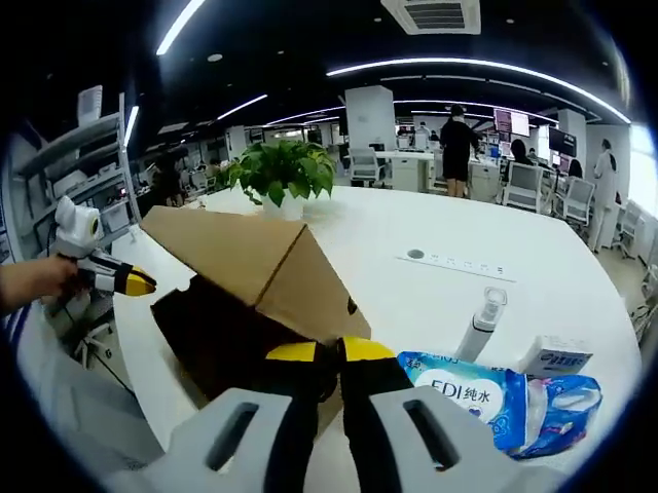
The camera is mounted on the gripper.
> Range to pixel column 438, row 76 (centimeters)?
342.5 cm
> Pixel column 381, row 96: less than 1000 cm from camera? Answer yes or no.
Yes
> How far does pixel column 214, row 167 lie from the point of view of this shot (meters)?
4.894 m
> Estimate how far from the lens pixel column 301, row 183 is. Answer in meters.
0.644 m
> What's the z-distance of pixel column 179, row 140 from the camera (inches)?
183.0 in
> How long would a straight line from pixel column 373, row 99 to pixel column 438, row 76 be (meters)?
1.834 m
